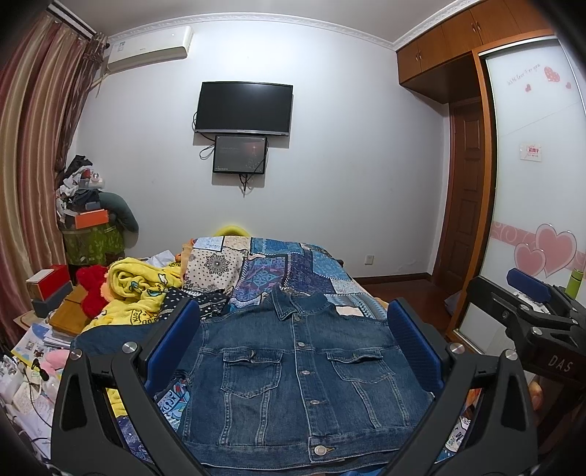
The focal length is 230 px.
* **blue patchwork bedspread in frame:** yes
* **range pixel (415,354) to pixel (366,168) (feet):** 6.5
* **pixel (192,129) distance from viewpoint (feet):** 4.9
* **yellow printed blanket (x, y):** (143,289)
* **blue denim jacket visible:** yes
